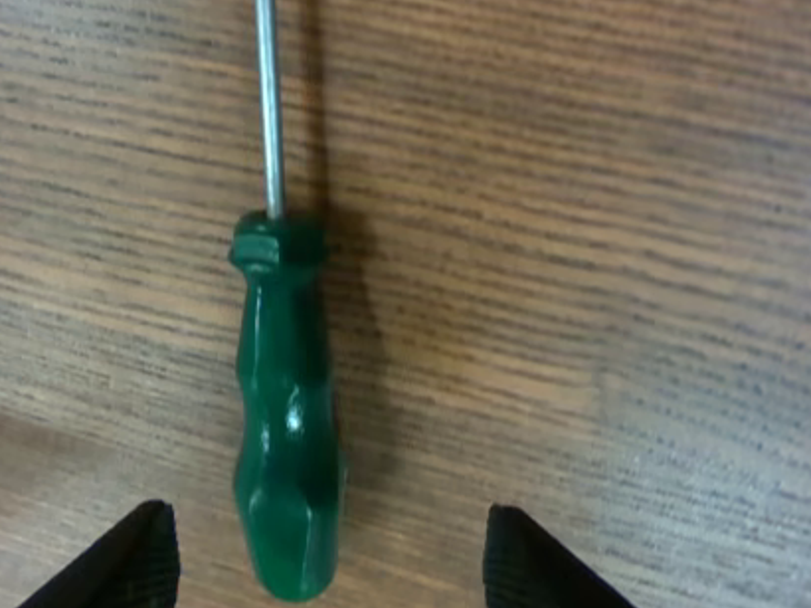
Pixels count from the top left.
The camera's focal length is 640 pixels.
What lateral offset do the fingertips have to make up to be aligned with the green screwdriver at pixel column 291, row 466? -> 7 millimetres to the left.
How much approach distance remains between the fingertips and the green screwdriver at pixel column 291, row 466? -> 13 millimetres.
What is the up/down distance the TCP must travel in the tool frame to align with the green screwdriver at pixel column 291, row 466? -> 2 millimetres up.
